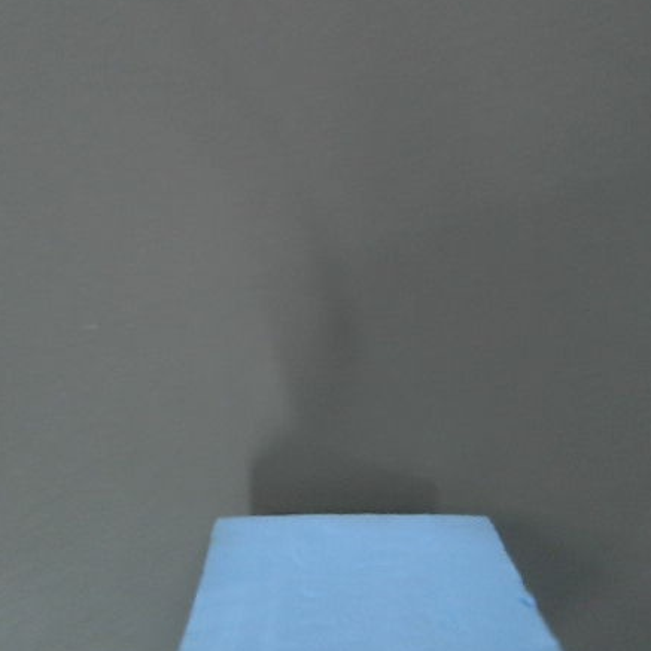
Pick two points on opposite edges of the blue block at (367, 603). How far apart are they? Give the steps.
Real size ≈ 6.1 cm
Edge pixels: (194, 603), (534, 603)
Apparent size = 534 - 194 = 340 px
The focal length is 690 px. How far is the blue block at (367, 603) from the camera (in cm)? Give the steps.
Distance from the camera = focal length · real size / apparent size = 690 · 6.1 / 340 = 12.4 cm
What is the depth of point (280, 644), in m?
0.114
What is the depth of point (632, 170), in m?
0.158
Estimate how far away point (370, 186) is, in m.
0.160
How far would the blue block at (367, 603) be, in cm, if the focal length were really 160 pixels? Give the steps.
Distance from the camera = focal length · real size / apparent size = 160 · 6.1 / 340 = 2.9 cm
